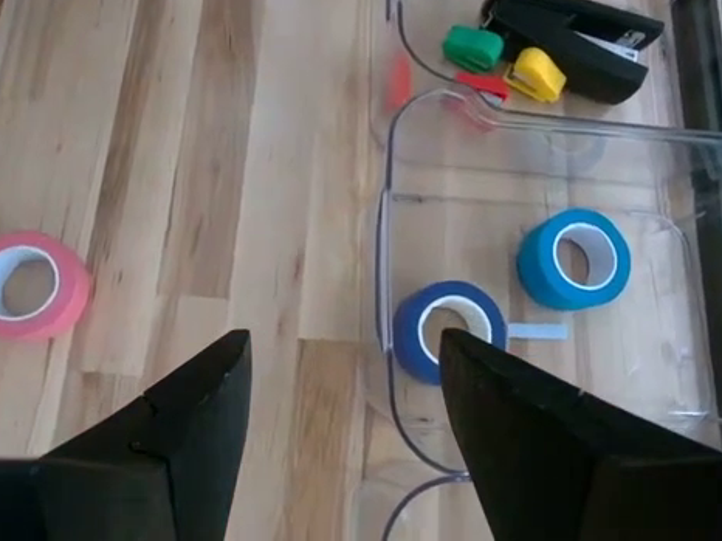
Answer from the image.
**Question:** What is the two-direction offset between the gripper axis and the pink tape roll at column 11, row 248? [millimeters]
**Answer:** 175 millimeters to the left, 36 millimeters down

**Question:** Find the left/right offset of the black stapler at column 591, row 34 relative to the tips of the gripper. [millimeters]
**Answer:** 196 millimeters to the right

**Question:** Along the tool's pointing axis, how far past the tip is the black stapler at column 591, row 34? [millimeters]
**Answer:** 297 millimeters

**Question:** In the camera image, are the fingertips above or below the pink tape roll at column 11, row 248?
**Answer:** below

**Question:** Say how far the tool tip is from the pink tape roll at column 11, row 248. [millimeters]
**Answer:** 245 millimeters

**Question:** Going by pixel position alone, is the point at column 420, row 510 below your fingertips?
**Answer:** yes

